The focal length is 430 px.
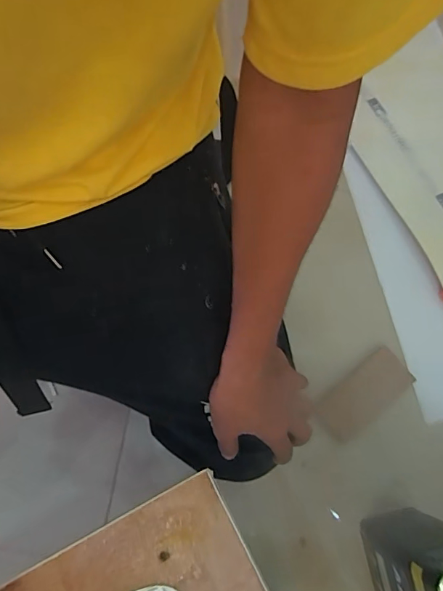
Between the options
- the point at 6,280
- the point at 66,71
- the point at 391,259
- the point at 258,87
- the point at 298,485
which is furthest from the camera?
the point at 391,259

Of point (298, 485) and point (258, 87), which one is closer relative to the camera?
point (258, 87)

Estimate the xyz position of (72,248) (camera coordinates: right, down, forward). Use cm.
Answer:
(-13.3, -4.2, 39.3)

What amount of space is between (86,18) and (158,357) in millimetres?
269

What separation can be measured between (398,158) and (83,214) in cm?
53.1

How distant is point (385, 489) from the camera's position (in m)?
0.569

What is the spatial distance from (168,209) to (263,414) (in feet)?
0.681

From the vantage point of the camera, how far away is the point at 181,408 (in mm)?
435

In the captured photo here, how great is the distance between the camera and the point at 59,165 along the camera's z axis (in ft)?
1.055

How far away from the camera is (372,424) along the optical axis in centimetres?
60.0

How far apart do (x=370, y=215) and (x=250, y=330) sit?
0.424 meters

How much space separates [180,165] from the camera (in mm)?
399

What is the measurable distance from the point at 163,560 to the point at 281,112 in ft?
1.049

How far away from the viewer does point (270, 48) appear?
9.76 inches

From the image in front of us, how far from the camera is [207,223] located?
0.409 meters

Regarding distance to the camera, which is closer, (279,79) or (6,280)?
(279,79)

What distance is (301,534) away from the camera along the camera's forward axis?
554 mm

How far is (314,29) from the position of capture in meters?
0.225

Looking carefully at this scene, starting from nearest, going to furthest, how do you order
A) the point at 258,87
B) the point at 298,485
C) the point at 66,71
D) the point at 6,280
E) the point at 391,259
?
the point at 66,71 → the point at 258,87 → the point at 6,280 → the point at 298,485 → the point at 391,259

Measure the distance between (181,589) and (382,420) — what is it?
39.6 centimetres

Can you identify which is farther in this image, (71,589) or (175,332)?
(175,332)

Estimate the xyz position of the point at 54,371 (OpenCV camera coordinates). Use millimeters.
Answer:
(-155, 70, 401)

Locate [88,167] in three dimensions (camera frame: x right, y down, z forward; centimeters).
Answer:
(-10.0, -9.6, 33.3)
